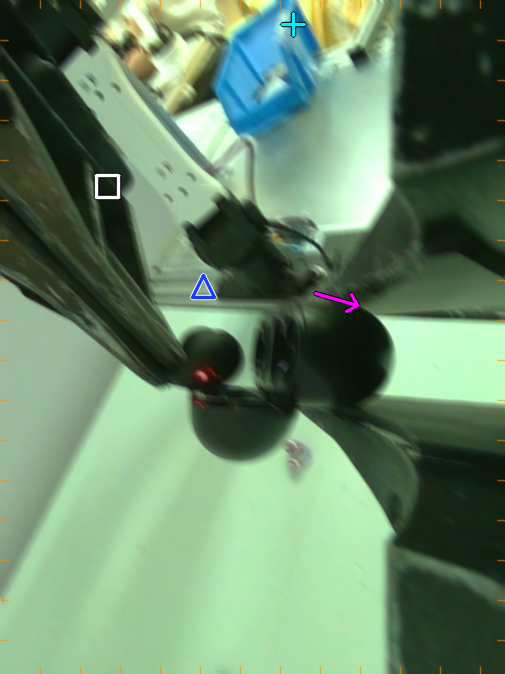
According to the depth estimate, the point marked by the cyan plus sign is 0.814 m from the camera.
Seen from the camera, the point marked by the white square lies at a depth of 0.167 m.
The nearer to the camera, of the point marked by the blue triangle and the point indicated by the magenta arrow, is the point indicated by the magenta arrow.
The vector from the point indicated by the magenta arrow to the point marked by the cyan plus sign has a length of 0.900 m.
